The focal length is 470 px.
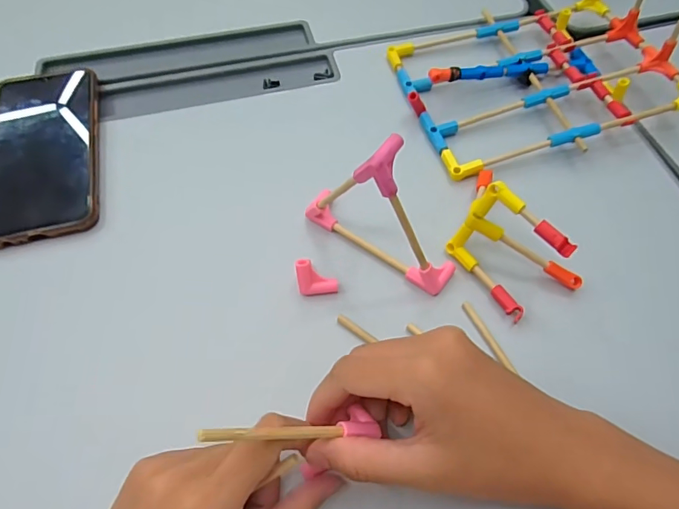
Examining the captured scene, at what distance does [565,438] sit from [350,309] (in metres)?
0.15

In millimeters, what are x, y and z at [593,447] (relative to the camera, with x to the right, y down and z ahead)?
(113, 86, 200)

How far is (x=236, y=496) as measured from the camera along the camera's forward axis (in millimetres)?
202

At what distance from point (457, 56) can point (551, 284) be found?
24.7cm

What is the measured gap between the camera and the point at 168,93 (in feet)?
1.36

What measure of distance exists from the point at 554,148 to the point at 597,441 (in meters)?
0.24

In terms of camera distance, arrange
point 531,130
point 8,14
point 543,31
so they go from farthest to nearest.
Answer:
point 8,14 → point 543,31 → point 531,130

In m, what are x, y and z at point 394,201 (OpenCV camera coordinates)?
(0.032, -0.030, 0.262)

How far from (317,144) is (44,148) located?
20.7 centimetres

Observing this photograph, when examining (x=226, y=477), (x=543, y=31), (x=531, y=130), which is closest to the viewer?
(x=226, y=477)

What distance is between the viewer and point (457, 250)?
0.31 metres

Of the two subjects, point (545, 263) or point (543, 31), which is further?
point (543, 31)

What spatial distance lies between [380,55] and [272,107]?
0.11 m

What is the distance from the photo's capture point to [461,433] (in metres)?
0.20

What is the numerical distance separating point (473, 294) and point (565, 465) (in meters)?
0.12

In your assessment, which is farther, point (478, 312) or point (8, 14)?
point (8, 14)

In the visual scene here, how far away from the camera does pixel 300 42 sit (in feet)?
1.47

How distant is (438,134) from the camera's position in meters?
0.37

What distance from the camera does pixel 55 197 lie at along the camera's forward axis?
0.34 meters

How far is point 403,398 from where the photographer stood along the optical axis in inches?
8.06

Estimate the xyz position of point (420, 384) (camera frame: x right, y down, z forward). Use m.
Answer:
(0.035, 0.056, 0.199)

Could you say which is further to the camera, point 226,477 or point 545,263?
point 545,263

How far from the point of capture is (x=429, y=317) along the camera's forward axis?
0.994 feet
